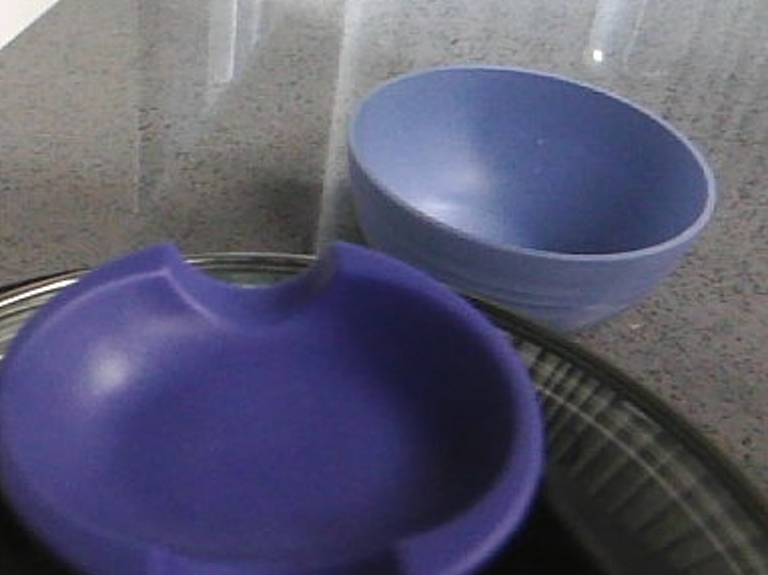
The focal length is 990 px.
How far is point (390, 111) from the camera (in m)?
0.458
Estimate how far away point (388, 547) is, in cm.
8.4
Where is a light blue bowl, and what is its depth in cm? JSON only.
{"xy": [532, 189], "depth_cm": 47.4}
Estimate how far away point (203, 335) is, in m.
0.112
